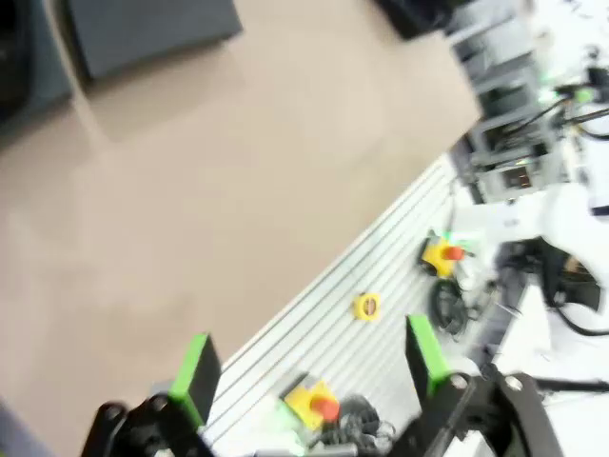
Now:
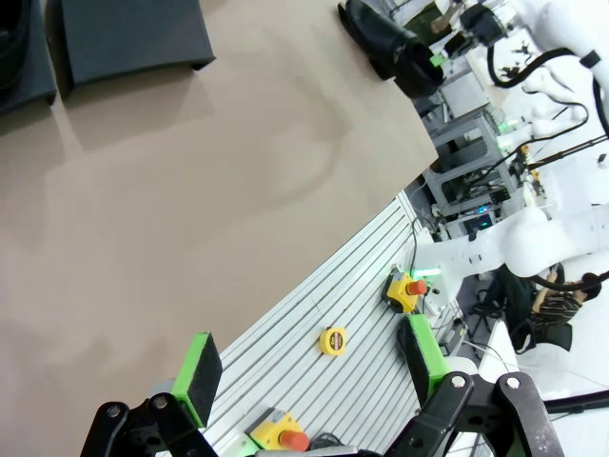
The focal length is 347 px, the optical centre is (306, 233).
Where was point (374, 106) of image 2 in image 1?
[414, 65]
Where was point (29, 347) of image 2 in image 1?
[74, 344]
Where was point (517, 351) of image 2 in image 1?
[549, 308]
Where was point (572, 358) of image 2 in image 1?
[601, 322]
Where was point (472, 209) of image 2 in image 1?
[511, 161]
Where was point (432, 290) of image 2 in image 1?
[468, 254]
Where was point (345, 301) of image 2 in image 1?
[381, 265]
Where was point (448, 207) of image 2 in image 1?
[488, 155]
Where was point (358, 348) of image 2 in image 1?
[391, 312]
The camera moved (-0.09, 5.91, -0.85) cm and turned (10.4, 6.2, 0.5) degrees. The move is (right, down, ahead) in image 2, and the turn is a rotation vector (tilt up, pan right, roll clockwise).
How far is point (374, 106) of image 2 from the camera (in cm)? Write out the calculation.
Same point in image 1: (414, 65)
Lens distortion: too large to triangulate
Depth by eye ≈ 82.1 cm
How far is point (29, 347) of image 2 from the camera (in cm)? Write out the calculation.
Same point in image 1: (74, 344)
Lens distortion: too large to triangulate
Depth by eye ≈ 26.6 cm
